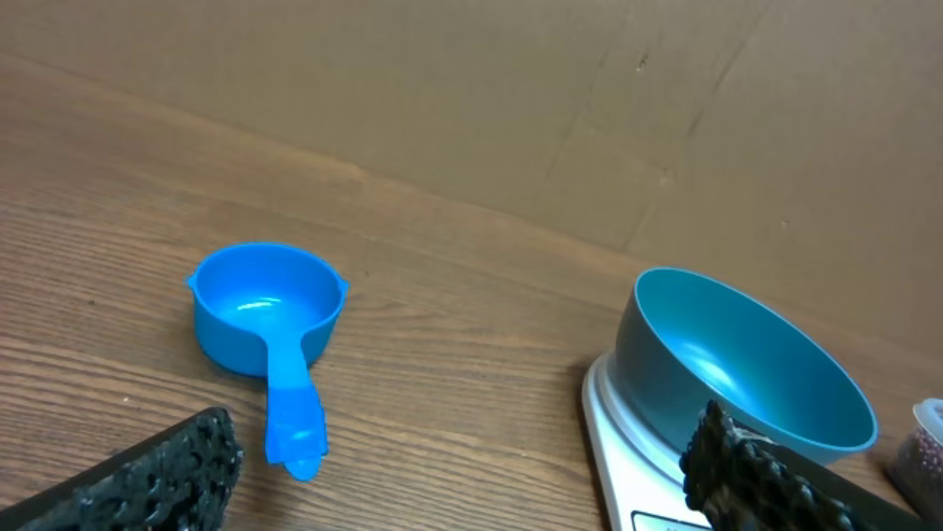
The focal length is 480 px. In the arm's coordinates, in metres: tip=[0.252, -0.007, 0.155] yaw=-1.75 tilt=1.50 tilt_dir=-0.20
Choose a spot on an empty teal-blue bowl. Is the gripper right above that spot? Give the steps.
Empty teal-blue bowl: pixel (744, 363)
Where the gripper would land: below the image
Offset right in the image ≈ 0.277 m
Offset up in the image ≈ 0.233 m
Image right, in the arm's axes = (cos(yaw), sin(yaw)) = (cos(-1.75), sin(-1.75)) = (-0.178, -0.984)
Image up, in the arm's axes = (-sin(yaw), cos(yaw)) = (0.984, -0.178)
Move = offset right × image right + offset up × image up = 0.277 × (-0.178, -0.984) + 0.233 × (0.984, -0.178) = (0.180, -0.314) m
New position = tip + move = (0.252, -0.007) + (0.180, -0.314) = (0.432, -0.321) m
Length of the move = √(0.180² + (-0.314)²) = 0.362 m
Lined up (within 0.02 m)? 0.362 ≥ 0.02, so no
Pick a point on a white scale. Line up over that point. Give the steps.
White scale: pixel (637, 457)
Where the gripper would land: below the image
Offset right in the image ≈ 0.168 m
Offset up in the image ≈ 0.142 m
Image right, in the arm's axes = (cos(yaw), sin(yaw)) = (cos(-1.75), sin(-1.75)) = (-0.178, -0.984)
Image up, in the arm's axes = (-sin(yaw), cos(yaw)) = (0.984, -0.178)
Move = offset right × image right + offset up × image up = 0.168 × (-0.178, -0.984) + 0.142 × (0.984, -0.178) = (0.110, -0.191) m
New position = tip + move = (0.252, -0.007) + (0.110, -0.191) = (0.362, -0.198) m
Length of the move = √(0.110² + (-0.191)²) = 0.220 m
Already lined up (within 0.02 m)? 0.220 ≥ 0.02, so no
